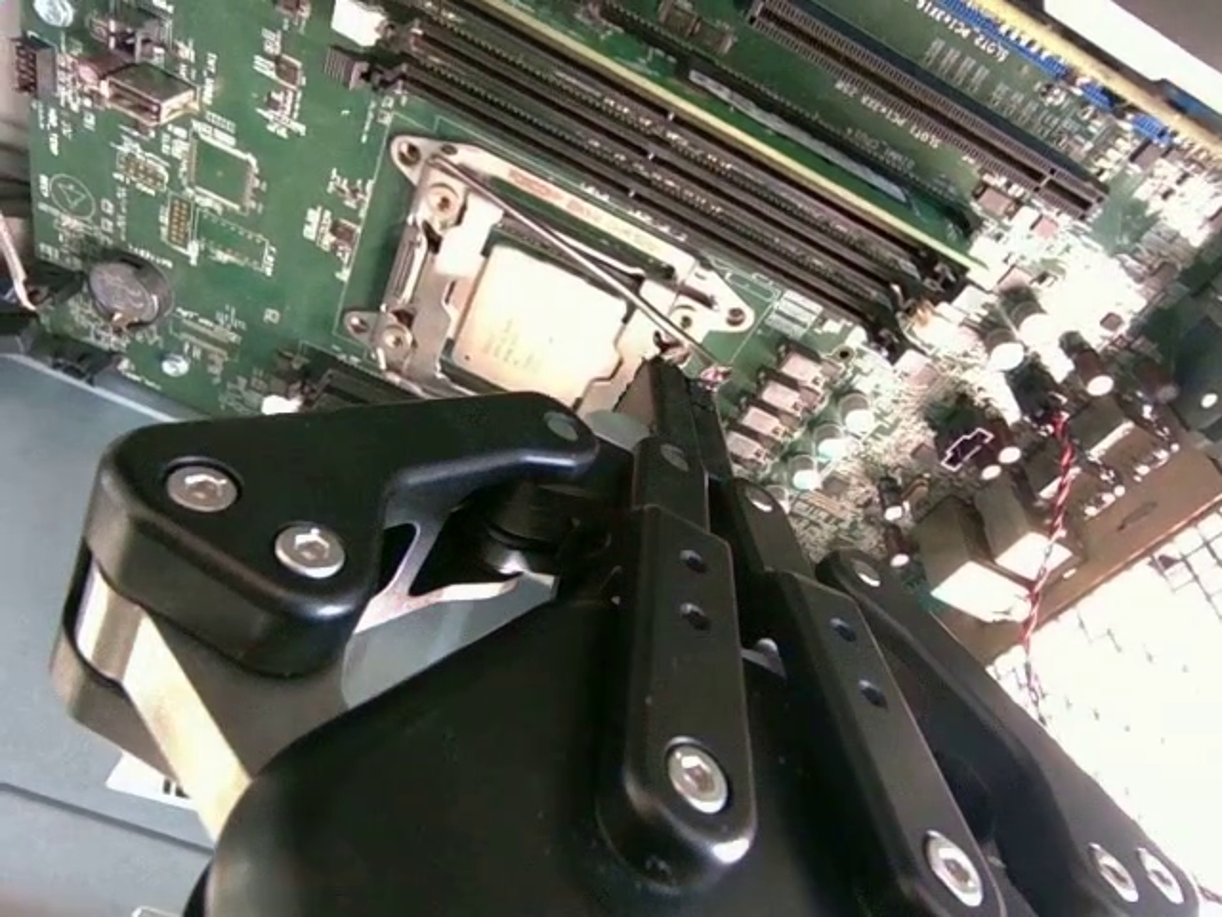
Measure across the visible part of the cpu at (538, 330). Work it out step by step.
Actual size: about 4.3 cm
Opposite edges: (472, 299), (616, 367)
Apparent size = sqrt((616 - 472)^2 + (367 - 299)^2) = 159 px
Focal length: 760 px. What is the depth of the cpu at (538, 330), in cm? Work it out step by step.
Distance = focal length * actual size / apparent size = 760 * 4.3 / 159 = 20.6 cm
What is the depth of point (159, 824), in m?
0.174
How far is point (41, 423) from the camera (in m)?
0.229
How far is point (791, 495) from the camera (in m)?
0.236
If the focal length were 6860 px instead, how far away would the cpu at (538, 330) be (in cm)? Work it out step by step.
Distance = focal length * actual size / apparent size = 6860 * 4.3 / 159 = 185.5 cm
